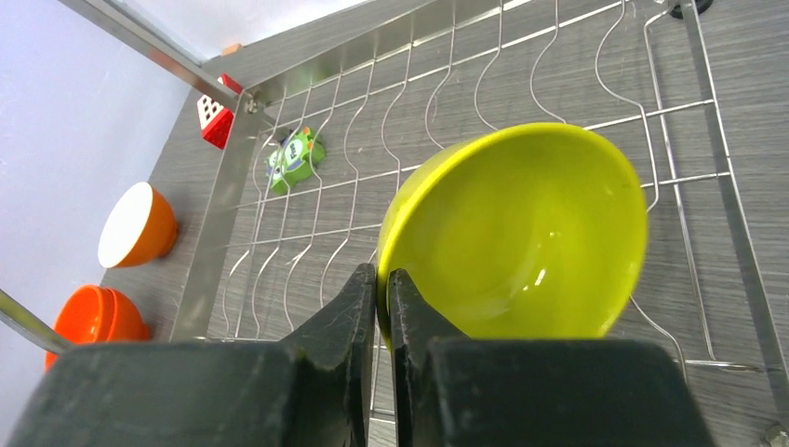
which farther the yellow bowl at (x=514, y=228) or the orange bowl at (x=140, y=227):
orange bowl
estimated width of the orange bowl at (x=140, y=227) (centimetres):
11
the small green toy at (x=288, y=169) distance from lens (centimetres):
42
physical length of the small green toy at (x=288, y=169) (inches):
3
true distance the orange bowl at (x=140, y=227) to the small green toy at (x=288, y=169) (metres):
0.22
